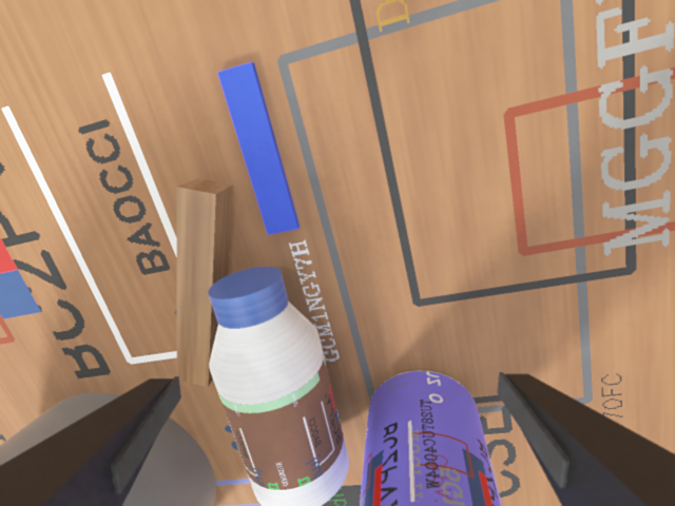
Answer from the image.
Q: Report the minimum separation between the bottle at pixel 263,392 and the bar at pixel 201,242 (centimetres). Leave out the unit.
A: 0.4
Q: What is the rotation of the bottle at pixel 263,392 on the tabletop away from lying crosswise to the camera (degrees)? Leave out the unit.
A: 79
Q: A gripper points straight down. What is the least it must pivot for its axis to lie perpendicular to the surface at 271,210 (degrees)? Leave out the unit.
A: 0
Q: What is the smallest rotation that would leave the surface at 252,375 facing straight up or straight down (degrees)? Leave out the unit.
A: 29
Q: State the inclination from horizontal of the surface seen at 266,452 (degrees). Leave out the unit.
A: 2
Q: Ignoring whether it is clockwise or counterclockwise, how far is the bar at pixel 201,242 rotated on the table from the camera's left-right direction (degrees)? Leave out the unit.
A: 81
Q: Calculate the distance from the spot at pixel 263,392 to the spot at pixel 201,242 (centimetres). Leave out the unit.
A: 6.5
